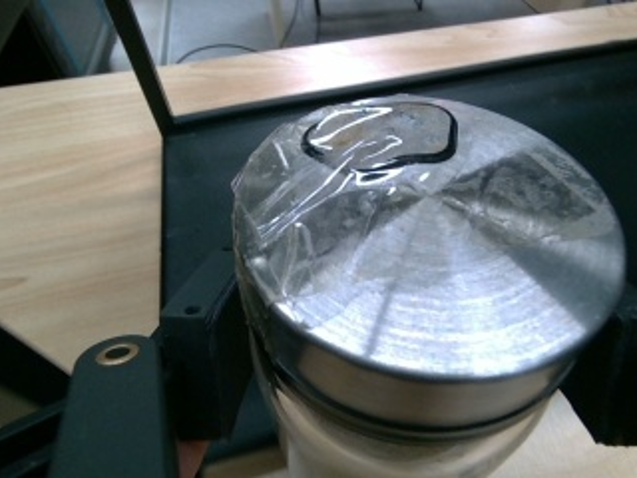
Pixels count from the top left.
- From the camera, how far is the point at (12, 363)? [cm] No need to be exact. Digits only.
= 8
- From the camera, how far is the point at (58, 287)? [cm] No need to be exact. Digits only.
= 22
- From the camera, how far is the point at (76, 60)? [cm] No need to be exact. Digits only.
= 120
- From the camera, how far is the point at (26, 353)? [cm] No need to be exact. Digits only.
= 8
